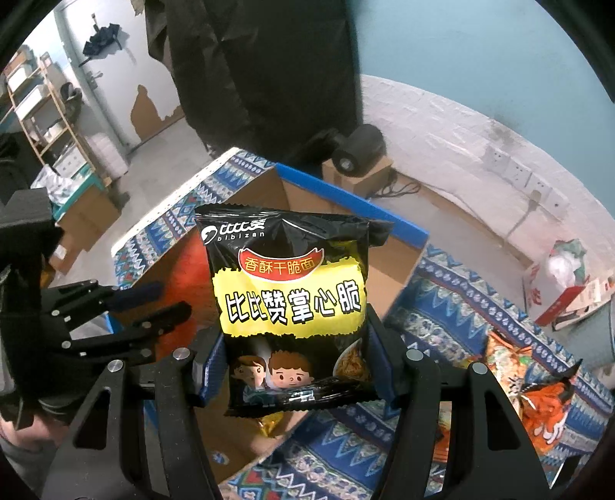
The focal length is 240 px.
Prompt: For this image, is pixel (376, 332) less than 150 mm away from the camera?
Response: Yep

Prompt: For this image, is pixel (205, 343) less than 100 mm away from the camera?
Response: Yep

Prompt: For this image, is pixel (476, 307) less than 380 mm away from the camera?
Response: Yep

